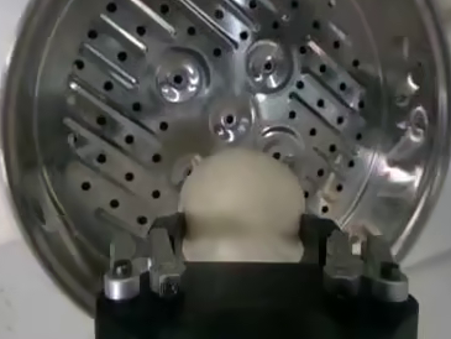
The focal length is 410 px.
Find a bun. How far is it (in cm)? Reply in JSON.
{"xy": [240, 205], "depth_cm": 22.5}
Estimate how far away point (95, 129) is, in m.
0.290
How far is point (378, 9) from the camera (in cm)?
31.7
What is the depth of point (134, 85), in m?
0.292
